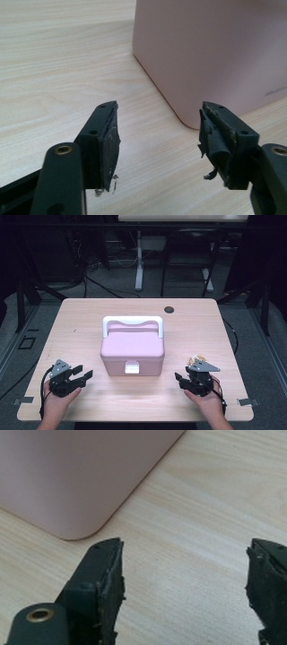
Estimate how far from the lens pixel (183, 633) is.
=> 5.7 inches
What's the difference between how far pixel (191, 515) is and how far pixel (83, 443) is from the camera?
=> 1.9 inches
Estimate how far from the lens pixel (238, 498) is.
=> 7.6 inches
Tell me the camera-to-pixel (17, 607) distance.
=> 6.2 inches
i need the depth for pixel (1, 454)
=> 5.4 inches
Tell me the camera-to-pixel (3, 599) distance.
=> 6.4 inches
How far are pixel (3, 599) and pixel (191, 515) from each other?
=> 4.5 inches
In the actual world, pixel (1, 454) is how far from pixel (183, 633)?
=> 4.5 inches
